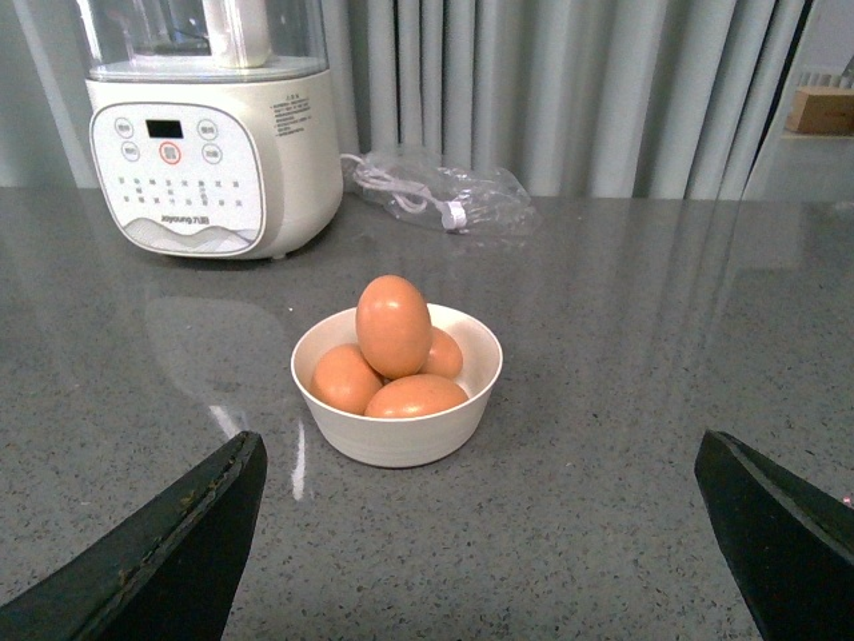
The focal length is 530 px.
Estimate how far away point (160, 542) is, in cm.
7.0
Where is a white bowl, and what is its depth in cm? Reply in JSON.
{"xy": [375, 441], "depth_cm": 26.7}
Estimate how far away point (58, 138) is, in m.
0.742
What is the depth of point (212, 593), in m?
0.082
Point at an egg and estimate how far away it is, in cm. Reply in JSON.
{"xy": [392, 314], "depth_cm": 28.6}
